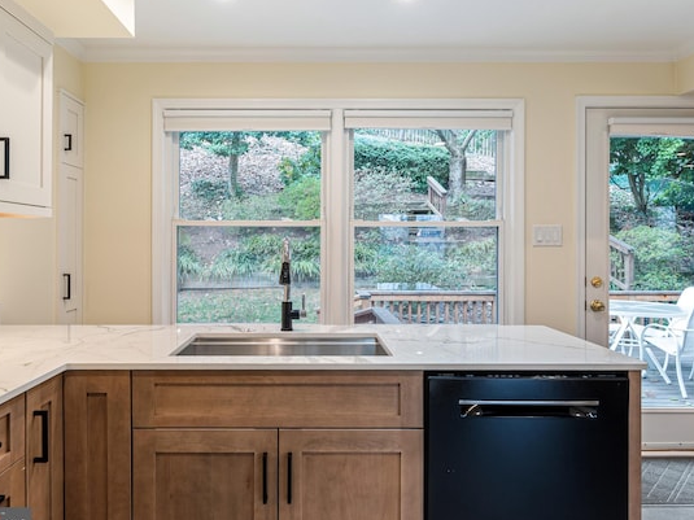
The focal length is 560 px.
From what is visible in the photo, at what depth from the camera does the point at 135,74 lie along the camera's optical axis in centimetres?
329

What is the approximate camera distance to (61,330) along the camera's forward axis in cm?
236

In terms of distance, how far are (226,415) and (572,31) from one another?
2.65 metres

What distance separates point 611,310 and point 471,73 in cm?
164

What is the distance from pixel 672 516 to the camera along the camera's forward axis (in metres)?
2.60

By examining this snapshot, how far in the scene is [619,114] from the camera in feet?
10.8

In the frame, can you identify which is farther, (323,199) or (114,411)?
(323,199)

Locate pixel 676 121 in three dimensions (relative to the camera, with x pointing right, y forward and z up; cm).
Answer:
(191, 325, 81)

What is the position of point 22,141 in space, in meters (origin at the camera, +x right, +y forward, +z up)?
(-1.11, 1.96, 0.41)

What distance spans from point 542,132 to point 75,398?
2.78 m

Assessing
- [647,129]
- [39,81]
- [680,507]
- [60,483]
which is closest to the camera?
[60,483]

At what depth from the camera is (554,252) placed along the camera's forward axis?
3.31 meters

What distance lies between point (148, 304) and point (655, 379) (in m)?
3.06

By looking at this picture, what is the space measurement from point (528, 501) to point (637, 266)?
2.14 metres

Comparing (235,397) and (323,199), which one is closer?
(235,397)

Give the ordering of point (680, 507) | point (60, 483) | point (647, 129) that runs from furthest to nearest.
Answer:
point (647, 129) → point (680, 507) → point (60, 483)

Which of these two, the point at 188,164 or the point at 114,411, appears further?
the point at 188,164

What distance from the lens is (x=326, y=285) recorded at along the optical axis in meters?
3.35

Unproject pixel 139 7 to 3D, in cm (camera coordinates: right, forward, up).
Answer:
(-100, 274, 122)

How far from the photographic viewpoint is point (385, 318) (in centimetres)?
340

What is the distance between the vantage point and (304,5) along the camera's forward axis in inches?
107

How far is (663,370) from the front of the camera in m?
3.36

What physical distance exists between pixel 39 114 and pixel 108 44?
4.46 ft
